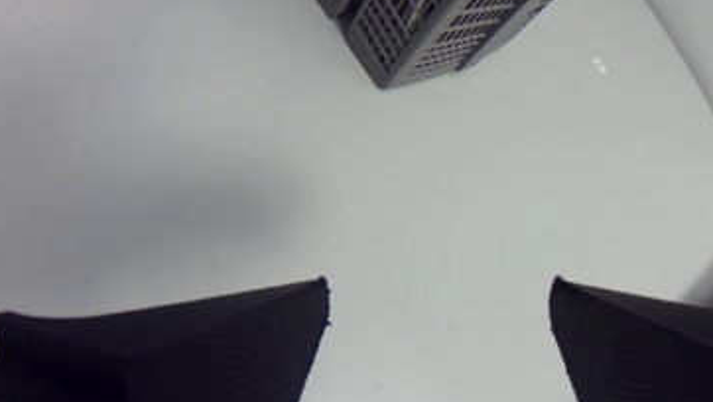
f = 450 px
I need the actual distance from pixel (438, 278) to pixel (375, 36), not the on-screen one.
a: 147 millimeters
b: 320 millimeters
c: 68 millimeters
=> a
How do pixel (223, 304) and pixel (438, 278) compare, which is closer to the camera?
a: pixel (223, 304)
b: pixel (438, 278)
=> a
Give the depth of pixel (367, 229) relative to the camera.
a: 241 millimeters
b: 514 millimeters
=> a
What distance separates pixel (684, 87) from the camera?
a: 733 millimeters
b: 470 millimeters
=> b
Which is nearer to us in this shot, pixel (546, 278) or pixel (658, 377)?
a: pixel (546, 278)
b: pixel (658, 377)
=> b
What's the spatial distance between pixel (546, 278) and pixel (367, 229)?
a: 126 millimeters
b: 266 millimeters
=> a
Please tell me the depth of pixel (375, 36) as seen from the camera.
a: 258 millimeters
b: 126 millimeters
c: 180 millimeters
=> a
